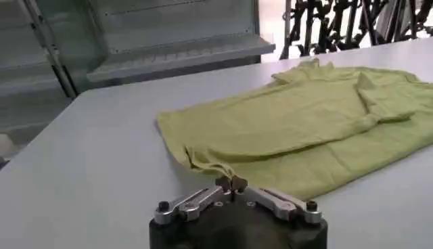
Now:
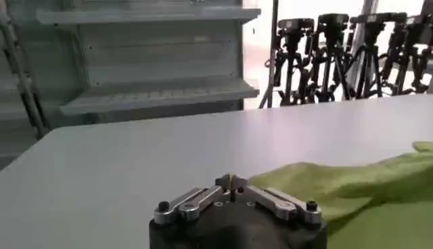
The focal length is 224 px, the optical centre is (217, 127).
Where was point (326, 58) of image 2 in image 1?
[351, 3]
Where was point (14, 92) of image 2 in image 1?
[46, 64]
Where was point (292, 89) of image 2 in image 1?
[312, 42]
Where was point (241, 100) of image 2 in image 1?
[258, 56]
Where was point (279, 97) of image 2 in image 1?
[298, 51]
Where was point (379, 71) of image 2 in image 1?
[416, 13]
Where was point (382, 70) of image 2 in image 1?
[419, 11]
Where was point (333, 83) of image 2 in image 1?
[360, 32]
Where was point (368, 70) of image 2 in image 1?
[401, 13]
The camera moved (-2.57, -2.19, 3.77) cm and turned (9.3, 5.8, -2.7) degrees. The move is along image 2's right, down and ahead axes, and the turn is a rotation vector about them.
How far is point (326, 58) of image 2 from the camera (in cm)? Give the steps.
Same point in image 1: (351, 3)
Lens distortion: small
Corrected for the turn = (351, 3) rotated by (-9.3, -5.8, 2.7) degrees = (318, 57)
Shift in x = 318 - 326 = -8 px, too small to triangulate
Depth ≈ 122.1 cm
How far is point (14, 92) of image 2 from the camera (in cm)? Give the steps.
Same point in image 1: (46, 64)
Lens distortion: small
Corrected for the turn = (46, 64) rotated by (-9.3, -5.8, 2.7) degrees = (17, 89)
Shift in x = 17 - 14 = 3 px, too small to triangulate
Depth ≈ 117.6 cm
